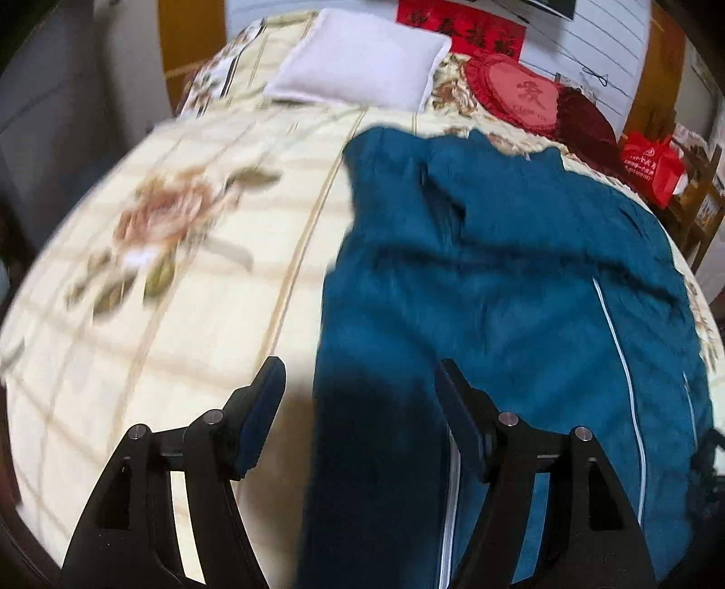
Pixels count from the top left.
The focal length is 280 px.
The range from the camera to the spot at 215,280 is 216 mm.
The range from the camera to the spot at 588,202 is 203 mm.
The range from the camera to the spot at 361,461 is 123 mm.
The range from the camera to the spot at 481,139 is 362 mm.
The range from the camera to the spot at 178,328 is 186 mm.
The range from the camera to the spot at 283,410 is 160 mm.
